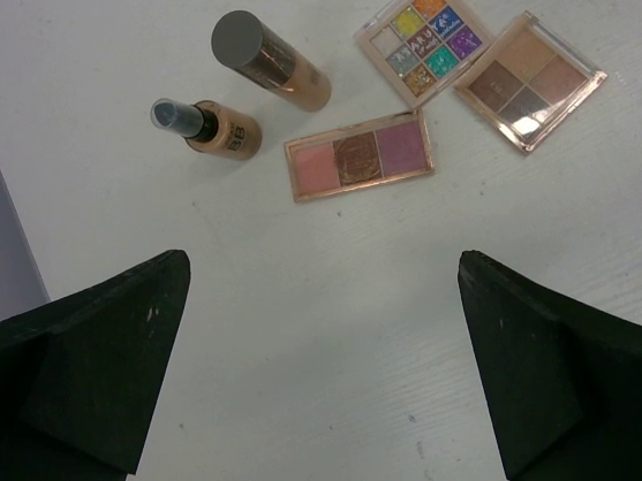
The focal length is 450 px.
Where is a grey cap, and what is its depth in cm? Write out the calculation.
Pixel: (269, 58)
Endpoints: (218, 23), (287, 81)
Apparent size = sqrt((287 - 218)^2 + (81 - 23)^2) = 90 px
Actual size ≈ 5.0 cm
Depth = focal length * actual size / apparent size = 450 * 5.0 / 90 = 25.0 cm
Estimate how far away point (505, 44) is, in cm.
29.6
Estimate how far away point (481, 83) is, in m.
0.30
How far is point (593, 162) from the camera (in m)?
0.28
